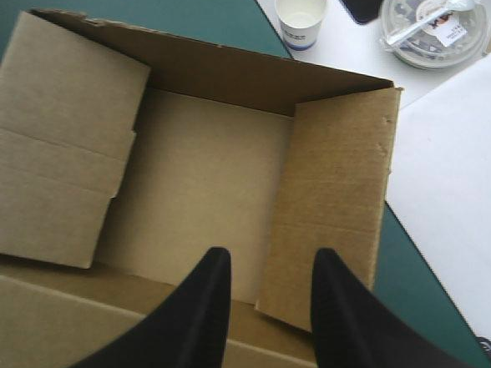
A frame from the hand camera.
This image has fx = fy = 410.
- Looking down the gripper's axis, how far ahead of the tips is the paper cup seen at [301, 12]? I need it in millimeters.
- 434mm.
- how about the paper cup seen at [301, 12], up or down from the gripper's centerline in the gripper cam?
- Up.
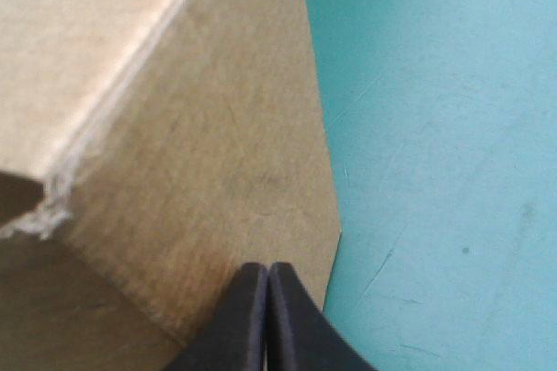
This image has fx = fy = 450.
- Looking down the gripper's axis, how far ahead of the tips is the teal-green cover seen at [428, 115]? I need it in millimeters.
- 162mm.
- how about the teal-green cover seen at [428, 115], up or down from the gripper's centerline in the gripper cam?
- Up.
